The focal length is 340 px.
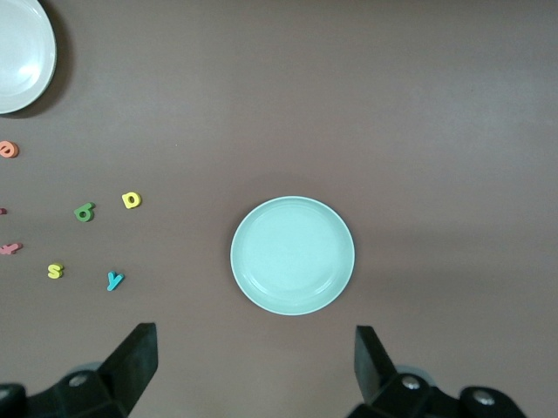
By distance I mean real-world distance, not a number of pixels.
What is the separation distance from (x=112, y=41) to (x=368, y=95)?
0.403 meters

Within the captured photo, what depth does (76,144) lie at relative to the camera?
0.536 meters

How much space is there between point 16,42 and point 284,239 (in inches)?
19.92

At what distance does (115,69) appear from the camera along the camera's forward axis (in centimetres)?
51.7

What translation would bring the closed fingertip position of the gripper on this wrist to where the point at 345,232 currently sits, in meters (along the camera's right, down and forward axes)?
(0.114, -0.024, 0.376)

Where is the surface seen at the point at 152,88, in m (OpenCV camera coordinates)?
(-0.201, -0.190, 0.522)

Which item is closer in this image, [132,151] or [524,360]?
[132,151]

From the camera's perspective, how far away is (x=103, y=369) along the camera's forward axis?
11.4 cm

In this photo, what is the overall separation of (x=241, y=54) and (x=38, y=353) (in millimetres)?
625

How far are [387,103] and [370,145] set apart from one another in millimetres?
70

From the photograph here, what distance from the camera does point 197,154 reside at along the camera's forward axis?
1.768 ft

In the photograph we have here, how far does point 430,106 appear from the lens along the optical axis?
0.527 meters

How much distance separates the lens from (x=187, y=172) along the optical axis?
544 mm

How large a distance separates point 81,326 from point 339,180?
51.5cm

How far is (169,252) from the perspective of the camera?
0.566m

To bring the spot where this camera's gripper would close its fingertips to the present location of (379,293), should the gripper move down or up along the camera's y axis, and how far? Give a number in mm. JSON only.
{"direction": "down", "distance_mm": 82}

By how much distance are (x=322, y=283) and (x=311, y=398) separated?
8.85 inches

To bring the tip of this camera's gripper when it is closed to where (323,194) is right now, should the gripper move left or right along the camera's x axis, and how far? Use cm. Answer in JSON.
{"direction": "right", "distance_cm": 7.9}

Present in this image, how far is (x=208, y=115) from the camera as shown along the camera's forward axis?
529mm

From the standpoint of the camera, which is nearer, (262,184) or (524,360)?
(262,184)

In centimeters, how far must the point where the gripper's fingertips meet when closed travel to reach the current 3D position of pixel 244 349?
47.4

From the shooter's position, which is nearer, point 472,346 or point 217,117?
point 217,117

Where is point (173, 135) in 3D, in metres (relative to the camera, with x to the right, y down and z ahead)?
(-0.172, -0.119, 0.534)

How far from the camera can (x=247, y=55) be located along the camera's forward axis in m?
0.514

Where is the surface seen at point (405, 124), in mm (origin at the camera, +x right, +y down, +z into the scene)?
(197, -135, 532)
